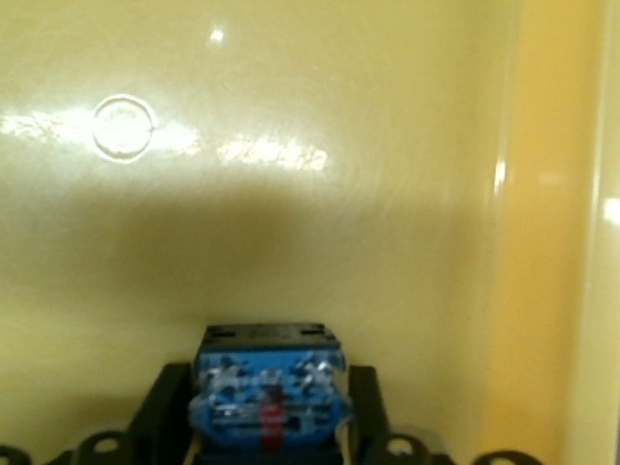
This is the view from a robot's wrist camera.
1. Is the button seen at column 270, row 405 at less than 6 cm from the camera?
no
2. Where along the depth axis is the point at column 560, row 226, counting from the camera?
16 cm
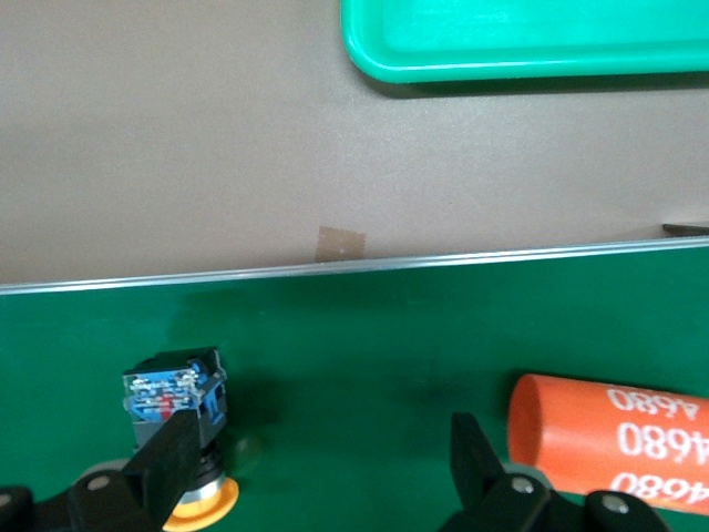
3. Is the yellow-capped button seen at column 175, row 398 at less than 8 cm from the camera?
no
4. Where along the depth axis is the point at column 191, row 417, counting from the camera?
14 cm
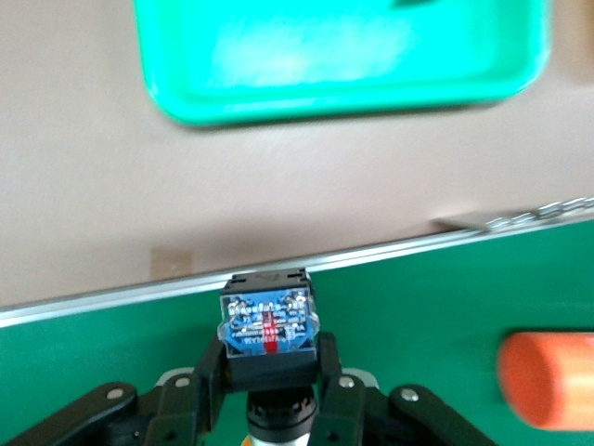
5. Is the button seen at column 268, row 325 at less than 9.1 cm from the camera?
no
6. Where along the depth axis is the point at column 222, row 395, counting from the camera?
14 cm
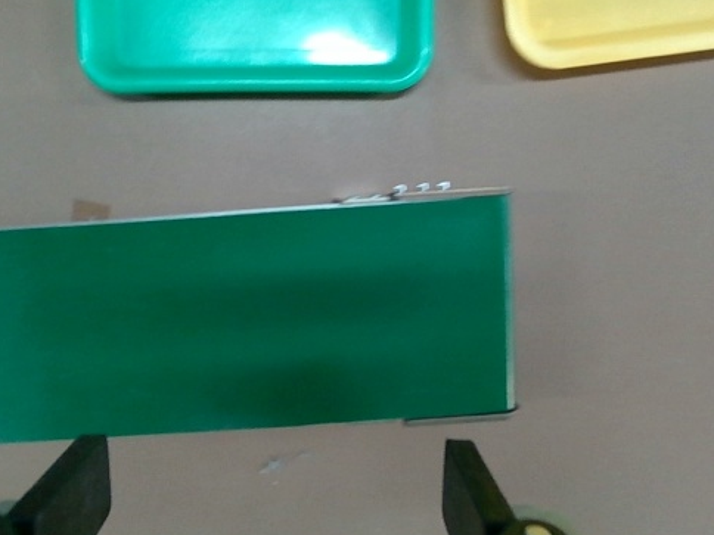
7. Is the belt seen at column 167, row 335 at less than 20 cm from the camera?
no
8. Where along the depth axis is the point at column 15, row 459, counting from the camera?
46 cm
